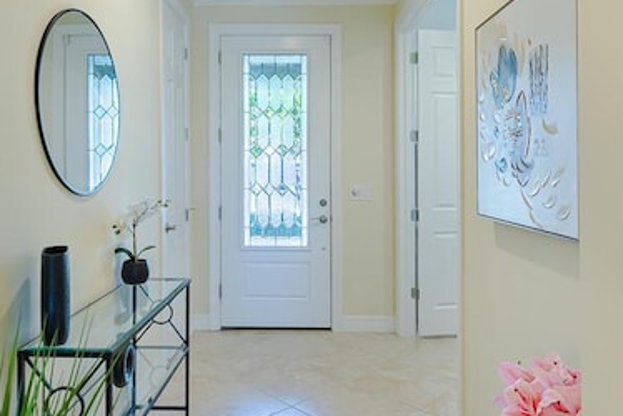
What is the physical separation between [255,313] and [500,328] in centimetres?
255

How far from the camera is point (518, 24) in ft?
5.77

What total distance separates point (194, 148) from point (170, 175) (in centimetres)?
74

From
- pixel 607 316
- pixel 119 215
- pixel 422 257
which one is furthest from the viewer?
pixel 422 257

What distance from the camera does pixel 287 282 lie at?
422 cm

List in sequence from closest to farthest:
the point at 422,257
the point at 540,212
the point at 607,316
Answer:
the point at 607,316, the point at 540,212, the point at 422,257

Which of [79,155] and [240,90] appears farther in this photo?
[240,90]

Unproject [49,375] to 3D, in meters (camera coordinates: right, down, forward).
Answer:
(-0.80, 0.51, 1.52)

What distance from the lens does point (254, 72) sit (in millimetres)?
4198

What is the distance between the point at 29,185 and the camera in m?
1.58

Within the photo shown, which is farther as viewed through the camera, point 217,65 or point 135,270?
point 217,65

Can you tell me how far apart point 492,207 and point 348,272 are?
91.2 inches

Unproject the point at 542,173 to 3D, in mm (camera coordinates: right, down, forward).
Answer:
(663, -96, 1600)

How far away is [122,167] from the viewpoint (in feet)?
8.10

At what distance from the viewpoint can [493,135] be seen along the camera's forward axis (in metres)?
1.98

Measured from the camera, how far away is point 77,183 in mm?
1923

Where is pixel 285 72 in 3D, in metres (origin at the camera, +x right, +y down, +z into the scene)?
(-0.22, -1.07, 4.21)

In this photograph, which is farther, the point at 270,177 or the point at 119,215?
the point at 270,177

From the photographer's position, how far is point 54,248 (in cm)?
158

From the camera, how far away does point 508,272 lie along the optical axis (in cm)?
191

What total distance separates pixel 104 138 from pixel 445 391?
229 cm

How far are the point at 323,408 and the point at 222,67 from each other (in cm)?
268

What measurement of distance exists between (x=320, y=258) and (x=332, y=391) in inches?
54.5
